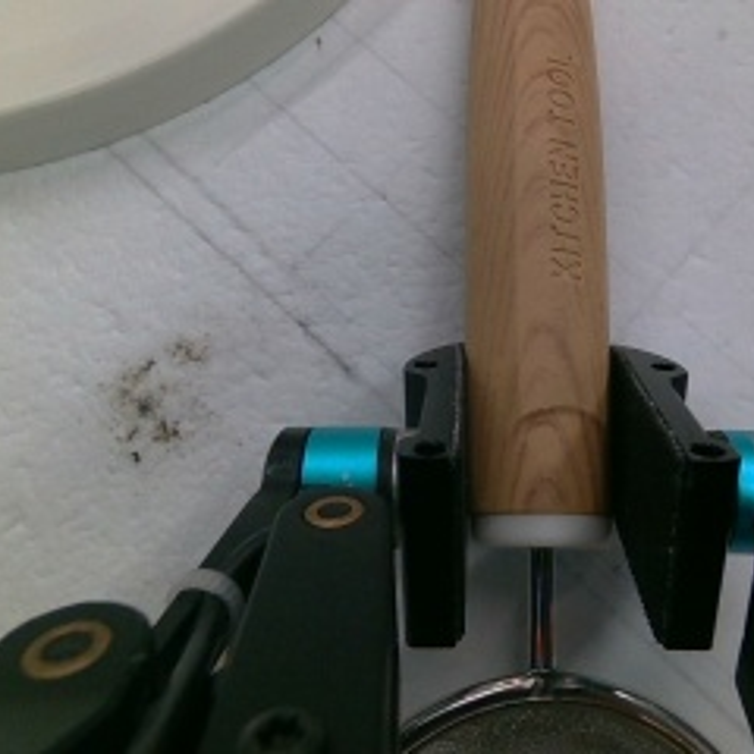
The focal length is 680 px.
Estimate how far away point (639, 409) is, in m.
0.081
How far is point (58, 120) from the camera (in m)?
0.111
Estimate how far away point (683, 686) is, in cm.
9.5
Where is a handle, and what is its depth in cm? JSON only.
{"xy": [535, 265], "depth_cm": 9.0}
